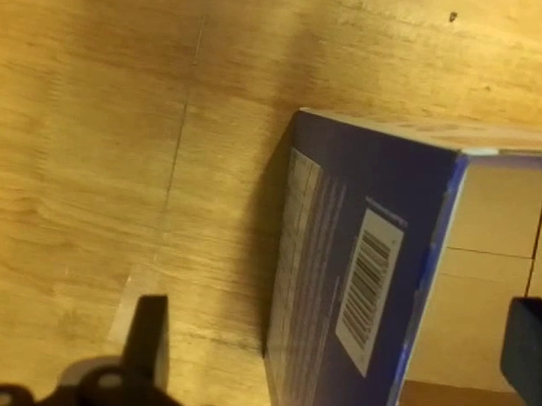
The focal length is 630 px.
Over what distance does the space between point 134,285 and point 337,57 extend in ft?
0.605

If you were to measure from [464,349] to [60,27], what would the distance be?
1.044 feet

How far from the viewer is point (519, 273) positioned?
0.407 meters

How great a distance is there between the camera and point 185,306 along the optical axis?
38.8cm

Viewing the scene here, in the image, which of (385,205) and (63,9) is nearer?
(385,205)

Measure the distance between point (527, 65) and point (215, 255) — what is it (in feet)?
0.716

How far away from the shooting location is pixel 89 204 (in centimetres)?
37.4

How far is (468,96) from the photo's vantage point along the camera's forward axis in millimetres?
390

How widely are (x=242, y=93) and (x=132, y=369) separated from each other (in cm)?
27.8

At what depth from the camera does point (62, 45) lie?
14.20 inches

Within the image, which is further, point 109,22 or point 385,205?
point 109,22

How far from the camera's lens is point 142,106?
0.370 m

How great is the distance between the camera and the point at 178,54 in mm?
369

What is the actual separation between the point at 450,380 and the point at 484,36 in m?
0.216

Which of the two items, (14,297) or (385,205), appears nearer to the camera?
(385,205)

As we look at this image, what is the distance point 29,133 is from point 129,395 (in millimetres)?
294

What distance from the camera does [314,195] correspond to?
0.294 m

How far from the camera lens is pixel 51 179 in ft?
1.213

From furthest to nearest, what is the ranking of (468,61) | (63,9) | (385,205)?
(468,61) → (63,9) → (385,205)

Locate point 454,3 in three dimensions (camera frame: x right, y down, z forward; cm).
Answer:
(10.6, -11.6, 38.3)

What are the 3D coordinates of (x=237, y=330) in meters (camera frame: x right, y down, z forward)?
(-0.021, 0.081, 0.393)

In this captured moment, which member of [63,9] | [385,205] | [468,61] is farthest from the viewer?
[468,61]

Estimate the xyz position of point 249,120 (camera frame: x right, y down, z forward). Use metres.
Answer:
(-0.013, -0.049, 0.378)
